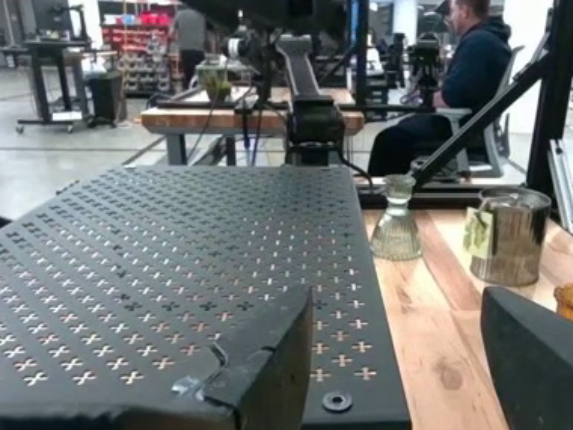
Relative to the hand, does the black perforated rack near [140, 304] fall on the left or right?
Left
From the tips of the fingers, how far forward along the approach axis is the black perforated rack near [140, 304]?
85 millimetres
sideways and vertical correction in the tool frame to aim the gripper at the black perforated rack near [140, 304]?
Left 100 millimetres, down 43 millimetres
